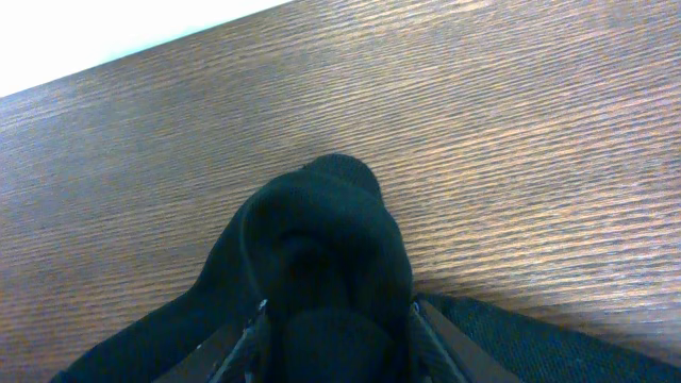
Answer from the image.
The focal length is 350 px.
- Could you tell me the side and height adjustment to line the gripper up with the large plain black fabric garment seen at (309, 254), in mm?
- Left by 9 mm, then up by 7 mm
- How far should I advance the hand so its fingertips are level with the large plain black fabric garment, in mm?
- 20 mm
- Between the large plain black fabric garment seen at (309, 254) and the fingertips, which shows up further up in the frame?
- The large plain black fabric garment seen at (309, 254)
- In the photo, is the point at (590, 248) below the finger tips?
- No
